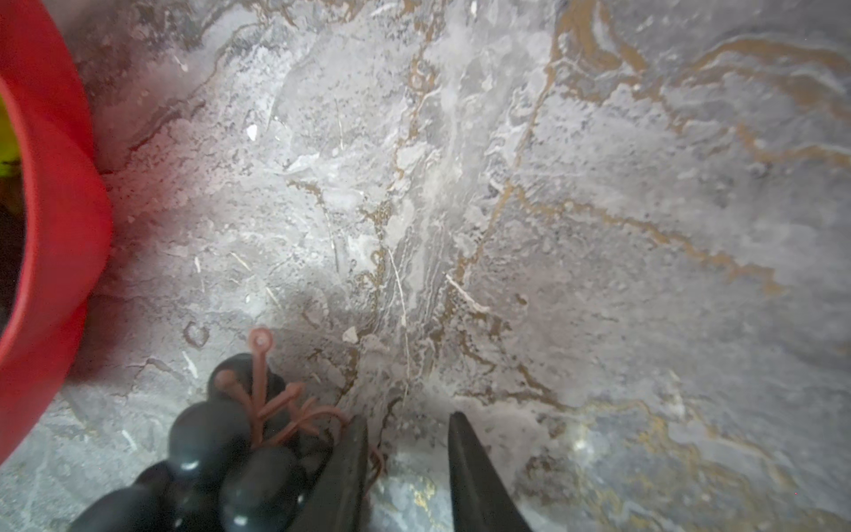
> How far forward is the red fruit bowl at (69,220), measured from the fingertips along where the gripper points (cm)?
2.7
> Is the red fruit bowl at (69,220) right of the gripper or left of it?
left
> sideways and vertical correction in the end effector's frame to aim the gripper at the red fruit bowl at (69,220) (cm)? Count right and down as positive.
-10.2, -5.7
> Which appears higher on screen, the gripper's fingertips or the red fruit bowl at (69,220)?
the red fruit bowl at (69,220)
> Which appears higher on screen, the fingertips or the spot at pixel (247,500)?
the fingertips
